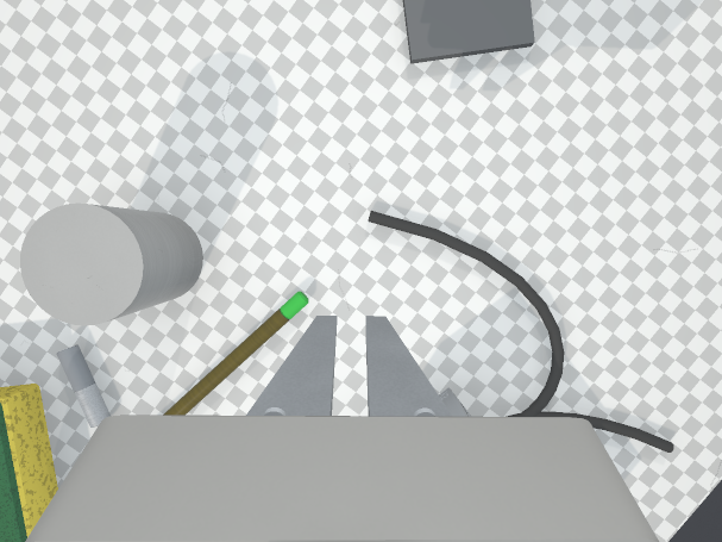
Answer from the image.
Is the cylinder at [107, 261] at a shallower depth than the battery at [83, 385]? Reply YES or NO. YES.
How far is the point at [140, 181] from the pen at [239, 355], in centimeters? 10.6 cm.
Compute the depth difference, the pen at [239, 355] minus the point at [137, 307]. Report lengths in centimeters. 4.7 cm.
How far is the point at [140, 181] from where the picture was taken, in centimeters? 23.7 cm.
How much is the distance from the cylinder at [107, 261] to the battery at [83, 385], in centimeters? 10.1 cm.
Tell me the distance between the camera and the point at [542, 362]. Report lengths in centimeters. 24.4 cm.
